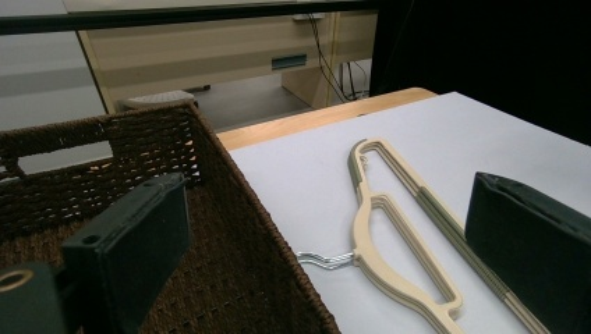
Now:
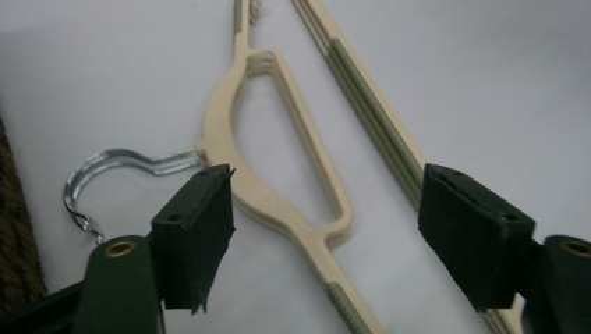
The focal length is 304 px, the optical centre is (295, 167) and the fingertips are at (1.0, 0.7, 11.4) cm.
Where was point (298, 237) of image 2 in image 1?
[431, 310]
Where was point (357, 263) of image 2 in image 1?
[471, 332]
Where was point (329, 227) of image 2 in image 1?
[449, 305]
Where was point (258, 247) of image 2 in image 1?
[402, 318]
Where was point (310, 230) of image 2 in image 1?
[437, 306]
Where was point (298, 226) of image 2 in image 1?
[429, 303]
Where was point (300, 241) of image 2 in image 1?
[432, 313]
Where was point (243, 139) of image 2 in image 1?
[378, 248]
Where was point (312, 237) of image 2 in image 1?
[440, 310]
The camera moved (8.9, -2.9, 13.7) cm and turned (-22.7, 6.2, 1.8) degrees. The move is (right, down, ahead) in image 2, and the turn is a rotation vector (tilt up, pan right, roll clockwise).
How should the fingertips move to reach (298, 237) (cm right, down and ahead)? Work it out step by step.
In image 1: (431, 310)
Lens distortion: small
Corrected for the turn = (431, 310) rotated by (22.7, -6.2, -1.8) degrees = (385, 174)
Parallax in x = 385 − 298 = 87 px
Pixels from centre = 385 − 295 = 90 px
Depth = (focal length × move right − pixels from centre × move ahead) / parallax = (304 × 8.9 − 90 × 13.7) / 87 = (2705.6 − 1233) / 87 = 1472.6 / 87 = 16.9 cm
Right of the camera = (x − centre x) × depth / focal length = (298 − 295) × 16.9 / 304 = 0.2 cm
Down from the camera = (y − centre y) × depth / focal length = (237 − 167) × 16.9 / 304 = 3.9 cm
Offset = (right, down, depth) − fingertips = (0.2, 3.9, 16.9) − (1.0, 0.7, 11.4) = (-0.8, 3.2, 5.5) cm
Between the fingers? no
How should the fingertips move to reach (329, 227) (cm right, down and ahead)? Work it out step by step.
In image 1: (449, 305)
Lens distortion: small
Corrected for the turn = (449, 305) rotated by (22.7, -6.2, -1.8) degrees = (400, 169)
Parallax in x = 400 − 329 = 71 px
Pixels from centre = 400 − 295 = 105 px
Depth = (focal length × move right − pixels from centre × move ahead) / parallax = (304 × 8.9 − 105 × 13.7) / 71 = (2705.6 − 1438.5) / 71 = 1267.1 / 71 = 17.8 cm
Right of the camera = (x − centre x) × depth / focal length = (329 − 295) × 17.8 / 304 = 2.0 cm
Down from the camera = (y − centre y) × depth / focal length = (227 − 167) × 17.8 / 304 = 3.5 cm
Offset = (right, down, depth) − fingertips = (2.0, 3.5, 17.8) − (1.0, 0.7, 11.4) = (1.0, 2.8, 6.4) cm
Between the fingers? no
